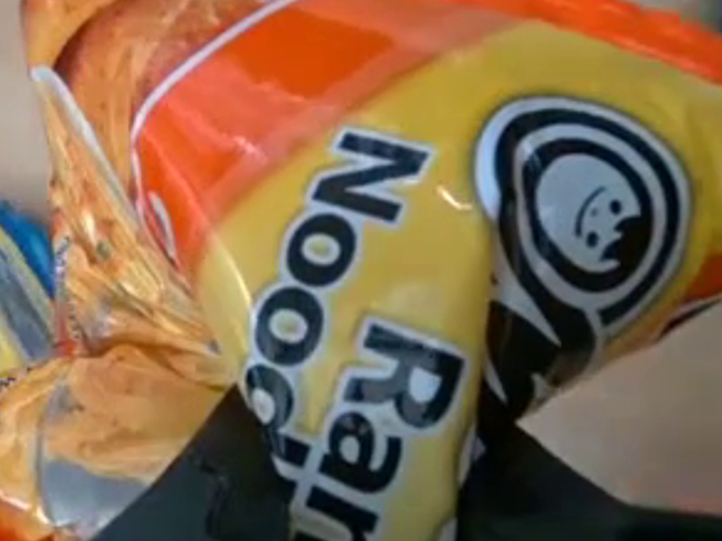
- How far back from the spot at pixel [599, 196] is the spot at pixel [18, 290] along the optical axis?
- 24.5 centimetres
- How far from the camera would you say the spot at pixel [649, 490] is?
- 28.0 centimetres
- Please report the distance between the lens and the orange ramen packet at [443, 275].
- 7.3 centimetres
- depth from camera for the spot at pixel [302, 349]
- 7.3 centimetres
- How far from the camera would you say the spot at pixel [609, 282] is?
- 8.1 centimetres
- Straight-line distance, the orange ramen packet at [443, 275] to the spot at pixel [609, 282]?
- 1.8 centimetres
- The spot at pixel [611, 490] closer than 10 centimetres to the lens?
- no
